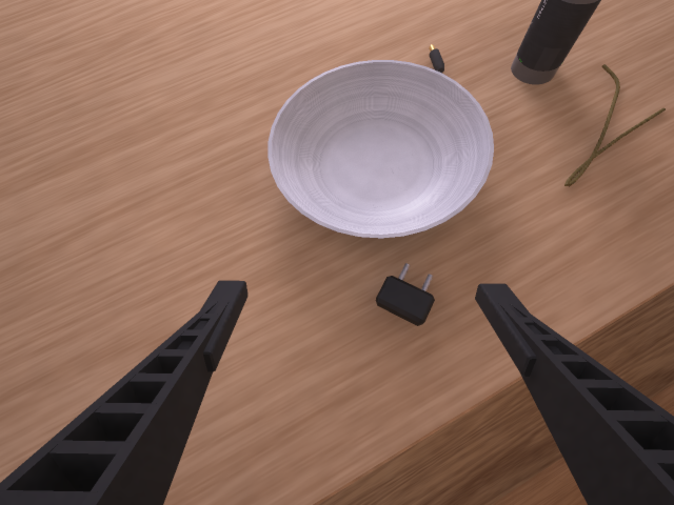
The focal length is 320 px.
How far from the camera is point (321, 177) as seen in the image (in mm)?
293

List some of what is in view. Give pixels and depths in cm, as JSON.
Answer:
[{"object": "bottle", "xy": [551, 38], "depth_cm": 28.2}, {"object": "bowl", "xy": [380, 148], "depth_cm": 30.1}, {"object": "charger", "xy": [405, 298], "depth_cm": 23.2}, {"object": "plug", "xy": [436, 59], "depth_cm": 33.2}]

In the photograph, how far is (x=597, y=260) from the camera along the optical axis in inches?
9.83

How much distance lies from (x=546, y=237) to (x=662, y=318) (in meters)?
0.920

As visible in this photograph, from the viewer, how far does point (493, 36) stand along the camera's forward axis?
13.92 inches

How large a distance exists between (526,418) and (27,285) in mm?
959

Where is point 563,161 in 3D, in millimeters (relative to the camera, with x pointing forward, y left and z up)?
(286, -202, 81)

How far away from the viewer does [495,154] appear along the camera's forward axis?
0.966 ft

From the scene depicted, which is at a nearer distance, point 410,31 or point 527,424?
point 410,31

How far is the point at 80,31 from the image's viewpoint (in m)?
0.413

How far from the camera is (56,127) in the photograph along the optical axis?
0.349 m

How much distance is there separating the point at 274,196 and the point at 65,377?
8.49 inches

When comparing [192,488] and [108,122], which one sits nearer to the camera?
[192,488]

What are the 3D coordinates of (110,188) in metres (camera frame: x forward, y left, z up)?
(0.312, 0.220, 0.062)

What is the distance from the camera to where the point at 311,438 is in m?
0.218

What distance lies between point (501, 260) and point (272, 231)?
0.626 feet

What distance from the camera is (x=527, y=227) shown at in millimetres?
264

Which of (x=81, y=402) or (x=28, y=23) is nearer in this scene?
(x=81, y=402)
